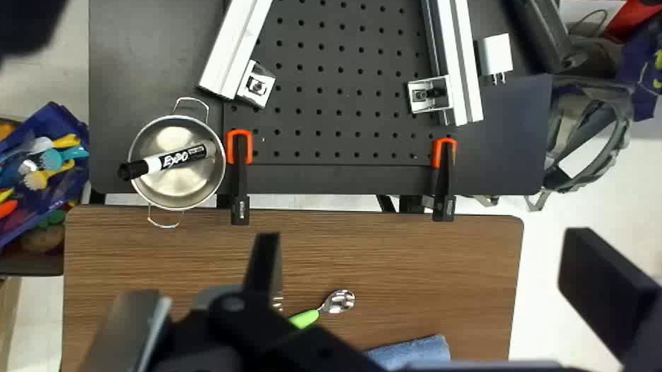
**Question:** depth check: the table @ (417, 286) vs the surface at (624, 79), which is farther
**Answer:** the surface at (624, 79)

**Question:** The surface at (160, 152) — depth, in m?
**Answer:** 0.580 meters

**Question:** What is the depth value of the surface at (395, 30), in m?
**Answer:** 0.629 meters

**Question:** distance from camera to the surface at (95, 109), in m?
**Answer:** 0.552 meters

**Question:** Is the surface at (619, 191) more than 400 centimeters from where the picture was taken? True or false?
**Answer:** false

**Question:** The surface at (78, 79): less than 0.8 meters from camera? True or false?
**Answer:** false

